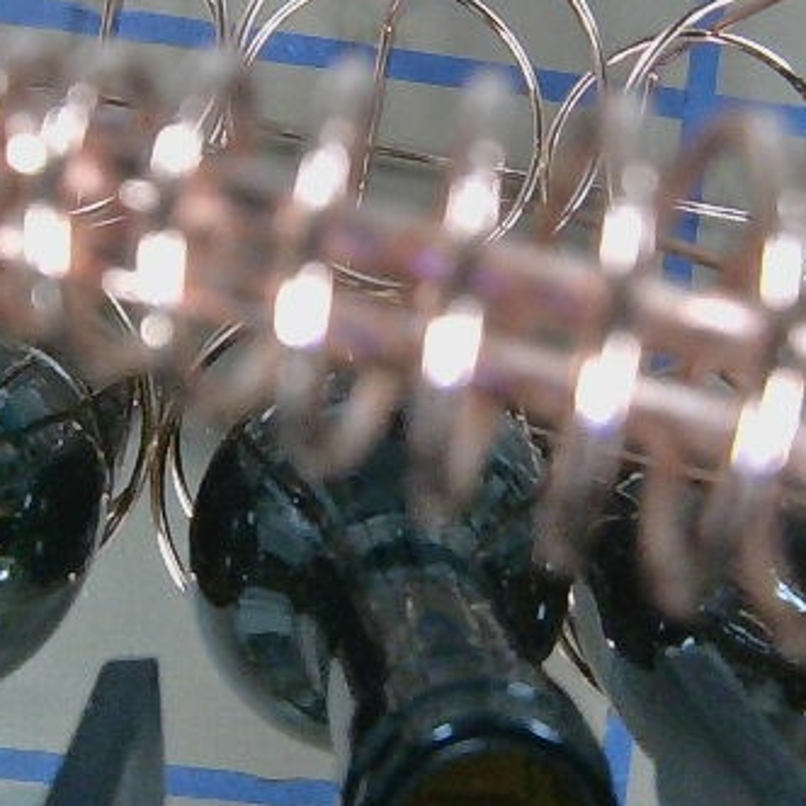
The bottle at (x=382, y=634) is the target. How far do I shift sideways and vertically to align? Answer in a sentence.
To aim the arm at the bottle at (x=382, y=634), jog it 0.4 cm left and 1.5 cm up.

